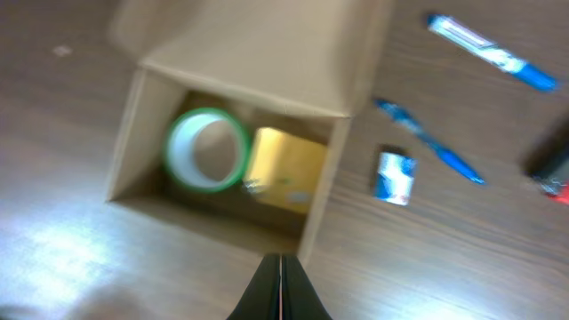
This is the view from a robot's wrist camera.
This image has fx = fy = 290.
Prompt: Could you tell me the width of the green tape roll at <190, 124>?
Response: roughly 90 mm

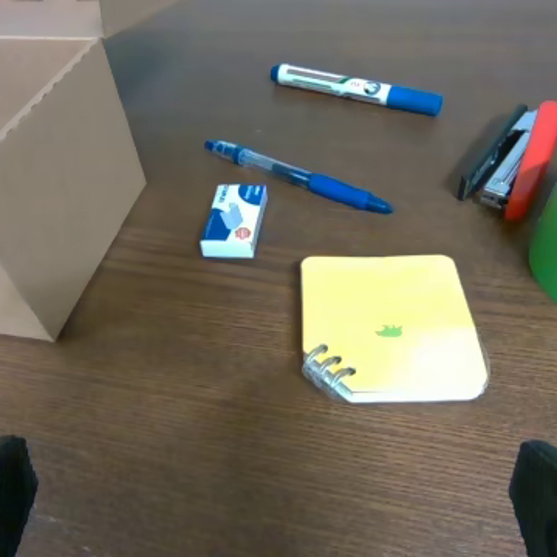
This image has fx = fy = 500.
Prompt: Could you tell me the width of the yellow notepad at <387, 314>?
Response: roughly 80 mm

